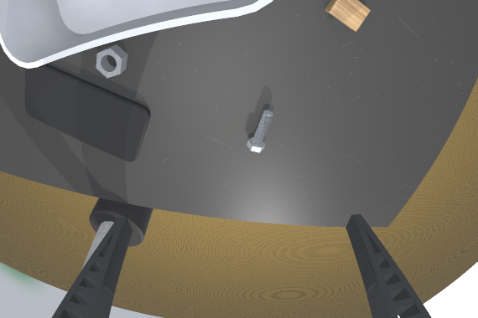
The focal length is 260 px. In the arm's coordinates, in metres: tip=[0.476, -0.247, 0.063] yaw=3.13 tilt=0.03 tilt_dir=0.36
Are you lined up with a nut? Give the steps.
Nut: at (105, 63)
Where the gripper would land: (242, 82)
Error right in the image: about -0.126 m
Error up in the image: about 0.029 m
Image right, in the arm's axes = (cos(yaw), sin(yaw)) = (cos(3.13), sin(3.13)) = (-1.000, 0.012)
Image up, in the arm's axes = (-sin(yaw), cos(yaw)) = (-0.012, -1.000)
Move = error right * image right + error up * image up = -0.126 * (-1.000, 0.012) + 0.029 * (-0.012, -1.000) = (0.126, -0.031) m
Target = tip + move = (0.476, -0.247) + (0.126, -0.031) = (0.602, -0.278) m
Distance to move = sqrt(0.126^2 + (-0.031)^2) = 0.130 m
Lined up (within 0.02 m)? 0.130 >= 0.02, so no
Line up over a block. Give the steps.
Block: at (347, 9)
Where the gripper would land: (242, 82)
Error right in the image: about 0.084 m
Error up in the image: about 0.073 m
Image right, in the arm's axes = (cos(yaw), sin(yaw)) = (cos(3.13), sin(3.13)) = (-1.000, 0.012)
Image up, in the arm's axes = (-sin(yaw), cos(yaw)) = (-0.012, -1.000)
Move = error right * image right + error up * image up = 0.084 * (-1.000, 0.012) + 0.073 * (-0.012, -1.000) = (-0.085, -0.072) m
Target = tip + move = (0.476, -0.247) + (-0.085, -0.072) = (0.391, -0.319) m
Distance to move = sqrt((-0.085)^2 + (-0.072)^2) = 0.111 m
Lined up before the move (within 0.02 m)? 0.111 >= 0.02, so no
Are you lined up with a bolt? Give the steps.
Bolt: at (260, 132)
Where the gripper would land: (242, 82)
Error right in the image: about 0.017 m
Error up in the image: about -0.046 m
Image right, in the arm's axes = (cos(yaw), sin(yaw)) = (cos(3.13), sin(3.13)) = (-1.000, 0.012)
Image up, in the arm's axes = (-sin(yaw), cos(yaw)) = (-0.012, -1.000)
Move = error right * image right + error up * image up = 0.017 * (-1.000, 0.012) + (-0.046) * (-0.012, -1.000) = (-0.016, 0.046) m
Target = tip + move = (0.476, -0.247) + (-0.016, 0.046) = (0.460, -0.201) m
Distance to move = sqrt((-0.016)^2 + 0.046^2) = 0.049 m
Lined up (within 0.02 m)? 0.049 >= 0.02, so no
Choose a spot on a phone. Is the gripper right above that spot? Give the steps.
Phone: at (85, 111)
Where the gripper would land: (242, 82)
Error right in the image: about -0.164 m
Error up in the image: about -0.020 m
Image right, in the arm's axes = (cos(yaw), sin(yaw)) = (cos(3.13), sin(3.13)) = (-1.000, 0.012)
Image up, in the arm's axes = (-sin(yaw), cos(yaw)) = (-0.012, -1.000)
Move = error right * image right + error up * image up = -0.164 * (-1.000, 0.012) + (-0.020) * (-0.012, -1.000) = (0.164, 0.018) m
Target = tip + move = (0.476, -0.247) + (0.164, 0.018) = (0.640, -0.229) m
Distance to move = sqrt(0.164^2 + 0.018^2) = 0.165 m
Lined up (within 0.02 m)? 0.165 >= 0.02, so no
